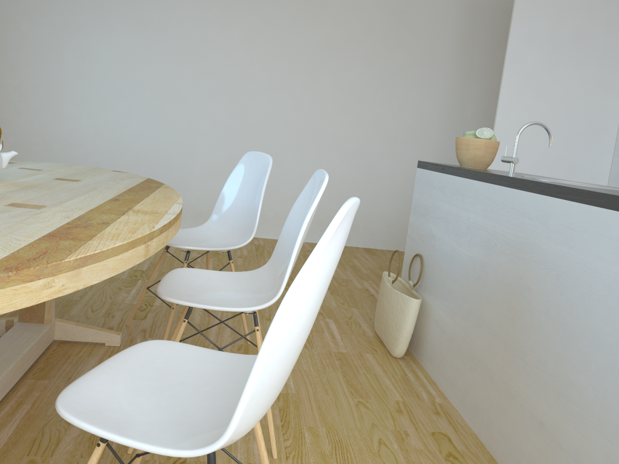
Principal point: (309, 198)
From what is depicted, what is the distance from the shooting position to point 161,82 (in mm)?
4799

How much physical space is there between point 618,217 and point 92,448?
1619 mm

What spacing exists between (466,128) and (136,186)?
3.89 m

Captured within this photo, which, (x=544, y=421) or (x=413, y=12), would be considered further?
(x=413, y=12)

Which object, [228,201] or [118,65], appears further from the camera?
[118,65]

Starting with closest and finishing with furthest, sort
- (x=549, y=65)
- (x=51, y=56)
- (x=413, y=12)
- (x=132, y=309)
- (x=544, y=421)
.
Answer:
(x=544, y=421) → (x=132, y=309) → (x=549, y=65) → (x=51, y=56) → (x=413, y=12)

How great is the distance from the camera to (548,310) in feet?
5.28

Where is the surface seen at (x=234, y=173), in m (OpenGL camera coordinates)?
(-0.38, 0.13, -2.73)

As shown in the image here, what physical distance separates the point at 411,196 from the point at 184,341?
3.27 meters

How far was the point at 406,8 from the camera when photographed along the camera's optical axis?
16.4 feet

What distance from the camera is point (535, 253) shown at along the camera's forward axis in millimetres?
1705

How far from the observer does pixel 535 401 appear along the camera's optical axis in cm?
163

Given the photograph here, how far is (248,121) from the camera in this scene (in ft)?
16.2

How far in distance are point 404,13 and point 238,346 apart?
3694 mm

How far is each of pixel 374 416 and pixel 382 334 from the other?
0.74 metres

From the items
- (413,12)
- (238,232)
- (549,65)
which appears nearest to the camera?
(238,232)

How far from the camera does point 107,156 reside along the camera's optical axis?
482 centimetres

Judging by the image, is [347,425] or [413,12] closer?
[347,425]

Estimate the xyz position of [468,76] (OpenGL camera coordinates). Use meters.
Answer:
(1.53, 1.18, -5.16)

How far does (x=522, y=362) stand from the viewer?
1715 millimetres

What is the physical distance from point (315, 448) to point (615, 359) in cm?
95

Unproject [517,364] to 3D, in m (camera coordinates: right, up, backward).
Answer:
(0.68, -0.54, -1.74)

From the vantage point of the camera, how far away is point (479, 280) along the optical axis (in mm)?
2059
